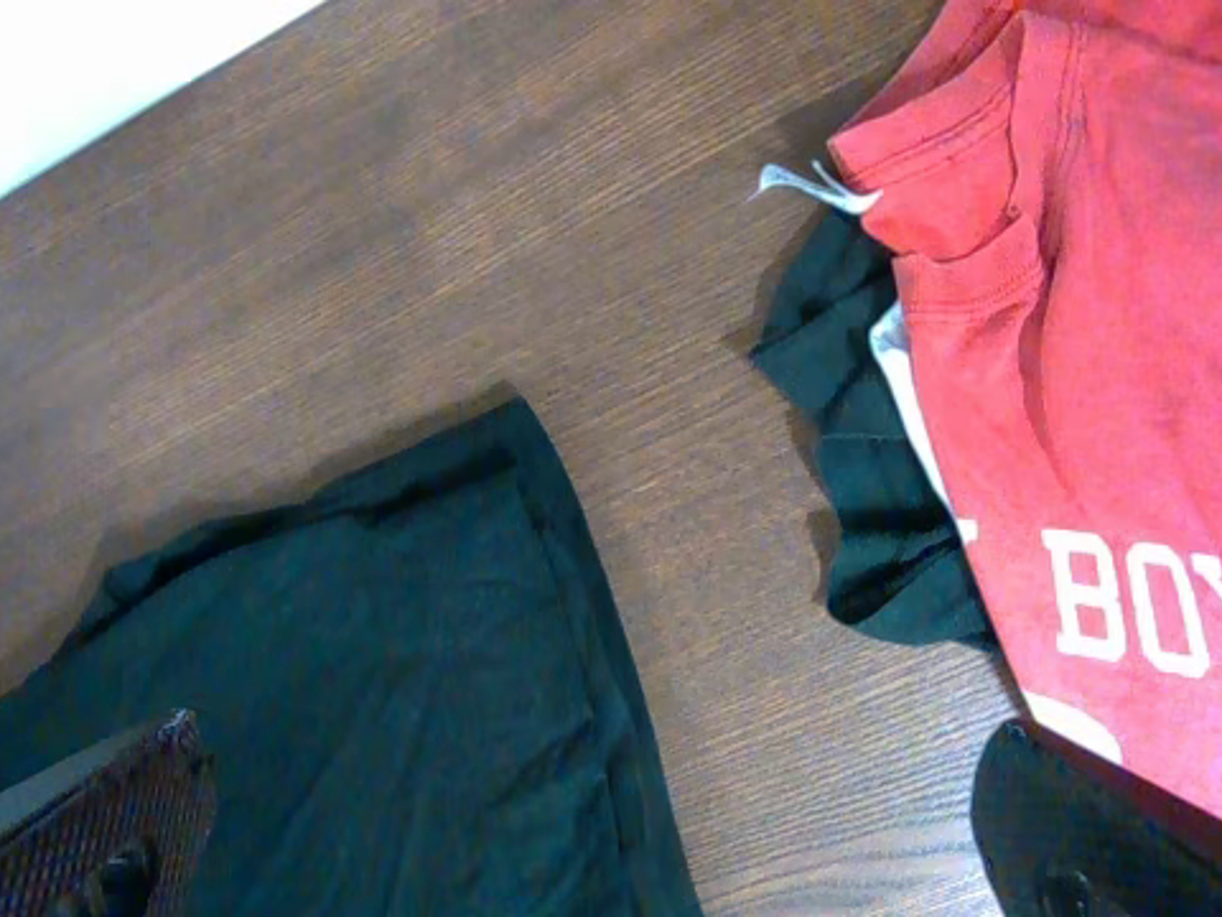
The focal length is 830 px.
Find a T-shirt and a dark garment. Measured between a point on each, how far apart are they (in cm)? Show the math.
T-shirt: at (1144, 212), depth ≈ 26.8 cm
Dark garment: at (907, 599), depth ≈ 28.6 cm
Gap in the image plane ≈ 14.8 cm
Depth gap = 28.6 - 26.8 = 1.8 cm
Total distance = √(gap in the image plane² + depth gap²) = √(14.8² + 1.8²) = 14.9 cm
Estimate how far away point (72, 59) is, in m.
0.33
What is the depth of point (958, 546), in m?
0.28
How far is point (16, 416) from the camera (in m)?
0.38
